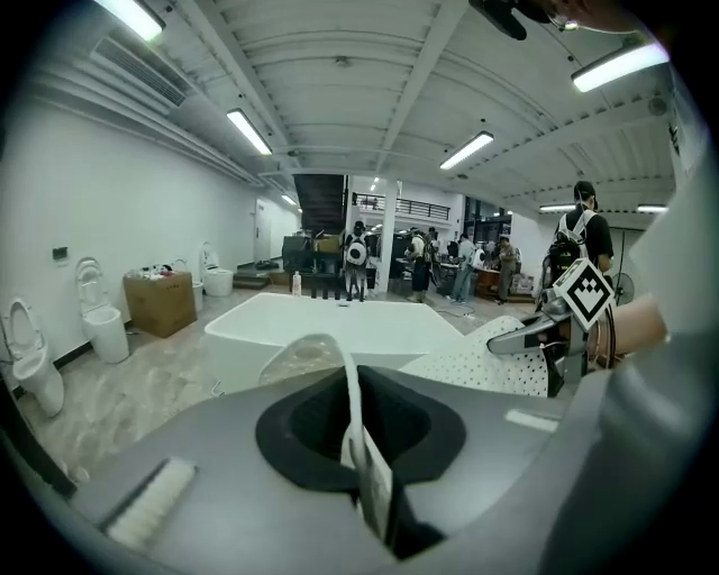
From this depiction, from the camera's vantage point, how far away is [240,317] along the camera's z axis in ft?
3.09

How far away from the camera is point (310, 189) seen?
4.01m

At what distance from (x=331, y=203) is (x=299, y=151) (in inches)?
70.63

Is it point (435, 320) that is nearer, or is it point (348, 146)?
point (435, 320)

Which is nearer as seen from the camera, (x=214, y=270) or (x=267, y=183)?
(x=214, y=270)

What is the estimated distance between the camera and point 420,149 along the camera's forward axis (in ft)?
8.16

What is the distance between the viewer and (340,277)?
3.75 metres

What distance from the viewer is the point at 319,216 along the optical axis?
4714 millimetres

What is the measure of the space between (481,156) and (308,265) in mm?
4093

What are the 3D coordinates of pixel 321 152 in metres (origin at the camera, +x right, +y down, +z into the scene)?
(-0.705, -2.660, 2.845)

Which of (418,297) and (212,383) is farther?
(418,297)

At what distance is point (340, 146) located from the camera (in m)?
2.43

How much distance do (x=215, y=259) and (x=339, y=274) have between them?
2642 millimetres

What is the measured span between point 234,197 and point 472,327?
5506 millimetres

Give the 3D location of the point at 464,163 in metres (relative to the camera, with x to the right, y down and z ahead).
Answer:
(2.128, -2.410, 2.592)

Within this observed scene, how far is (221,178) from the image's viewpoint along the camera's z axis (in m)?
2.63

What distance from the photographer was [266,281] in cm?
363.5

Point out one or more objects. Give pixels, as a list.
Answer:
- thin white strip (357, 444)
